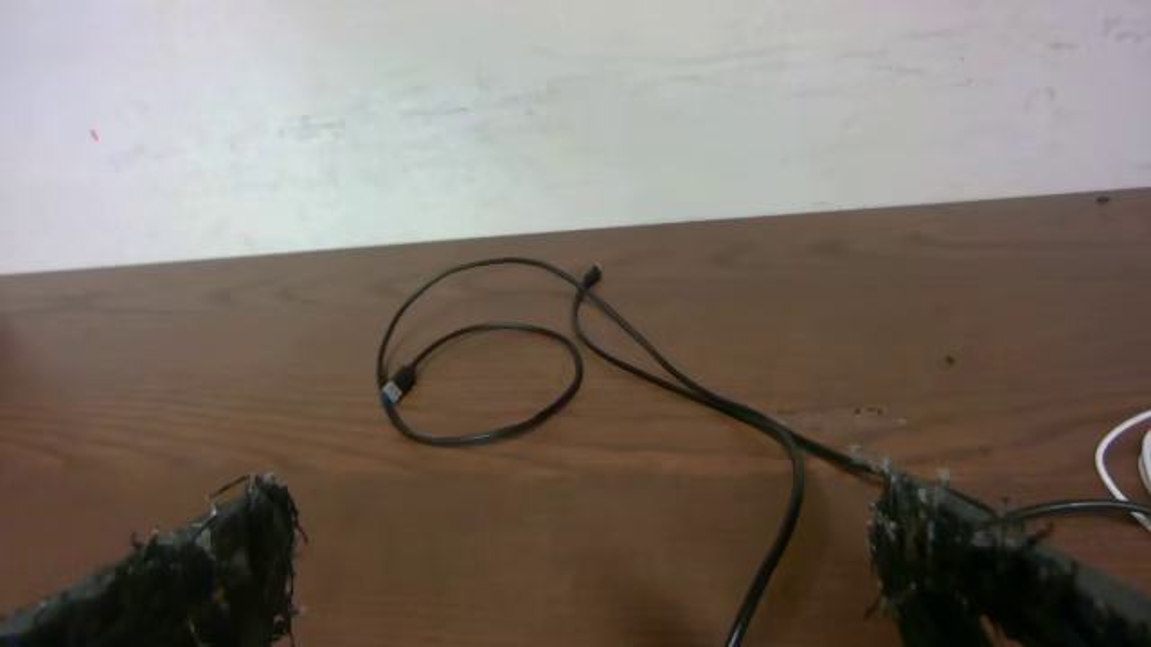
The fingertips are 16.5 cm off the table.
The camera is 24.3 cm above the table.
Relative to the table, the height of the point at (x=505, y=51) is 18.4 cm.
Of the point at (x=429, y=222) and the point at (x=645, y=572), the point at (x=429, y=222) is higher.
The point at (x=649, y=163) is 6.8 cm above the table.
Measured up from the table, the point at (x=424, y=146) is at 10.9 cm.
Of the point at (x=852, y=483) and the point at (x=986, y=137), the point at (x=852, y=483) is lower.
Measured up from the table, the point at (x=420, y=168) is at 8.7 cm.
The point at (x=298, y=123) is 14.7 cm above the table.
